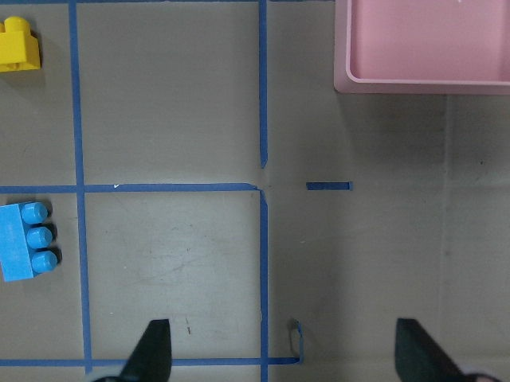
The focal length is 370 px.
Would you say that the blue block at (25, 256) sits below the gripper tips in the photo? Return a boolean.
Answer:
false
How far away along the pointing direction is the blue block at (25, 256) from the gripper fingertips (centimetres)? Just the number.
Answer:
29.2
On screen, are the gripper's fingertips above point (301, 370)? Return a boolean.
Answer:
true
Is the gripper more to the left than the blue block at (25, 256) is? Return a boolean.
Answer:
false
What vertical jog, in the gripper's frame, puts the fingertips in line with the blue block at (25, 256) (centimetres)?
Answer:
down 5.6
